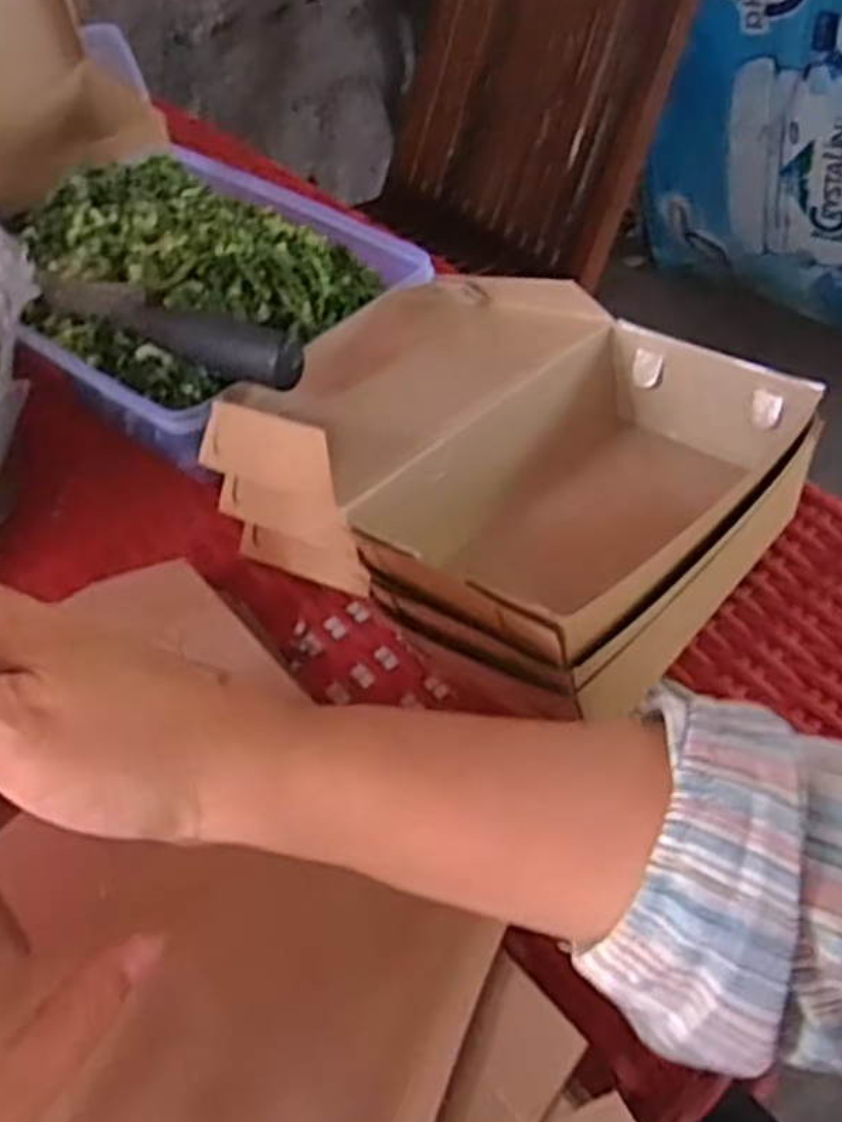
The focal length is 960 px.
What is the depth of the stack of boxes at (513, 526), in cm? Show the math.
Edge pixels: (232, 390), (730, 594)
Real span ≈ 24.8 cm
Span in pixels = √((730 − 232)² + (594 − 390)²) = 538 px
Distance from the camera = focal length × real span / span in pixels = 960 × 24.8 / 538 = 44.3 cm
